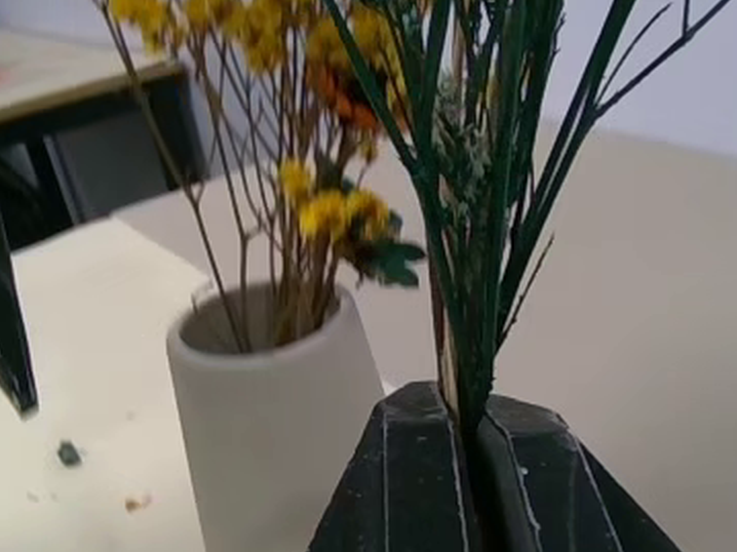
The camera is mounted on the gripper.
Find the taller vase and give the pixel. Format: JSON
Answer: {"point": [272, 442]}
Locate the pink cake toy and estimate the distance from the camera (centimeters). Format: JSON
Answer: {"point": null, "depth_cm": null}
